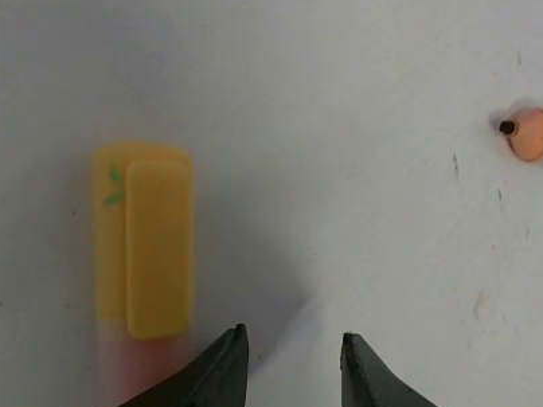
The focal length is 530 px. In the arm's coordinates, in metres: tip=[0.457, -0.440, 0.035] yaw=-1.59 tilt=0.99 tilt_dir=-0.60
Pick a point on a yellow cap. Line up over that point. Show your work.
Yellow cap: at (141, 257)
Spot straight below the gripper: (263, 333)
Gap right in the picture ≈ -0.045 m
Gap up in the picture ≈ 0.026 m
Picture right, in the arm's axes = (cos(yaw), sin(yaw)) = (cos(-1.59), sin(-1.59)) = (-0.019, -1.000)
Picture up, in the arm's axes = (-sin(yaw), cos(yaw)) = (1.000, -0.019)
Move = gap right · picture right + gap up · picture up = -0.045 · (-0.019, -1.000) + 0.026 · (1.000, -0.019) = (0.027, 0.045) m
Target = tip + move = (0.457, -0.440) + (0.027, 0.045) = (0.484, -0.395) m
Distance to move = √(0.027² + 0.045²) = 0.052 m
Lined up to begin with (within 0.02 m)? 0.052 ≥ 0.02, so no
